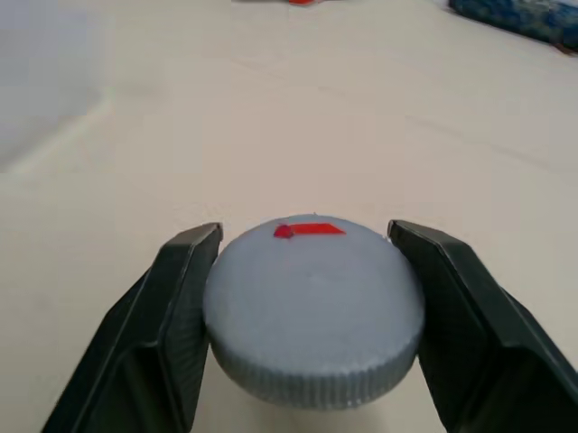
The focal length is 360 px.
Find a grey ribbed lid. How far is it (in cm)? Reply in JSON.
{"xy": [313, 316], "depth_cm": 6.6}
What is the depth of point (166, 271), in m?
0.066
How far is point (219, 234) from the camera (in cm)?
9.2
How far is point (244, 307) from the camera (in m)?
0.069
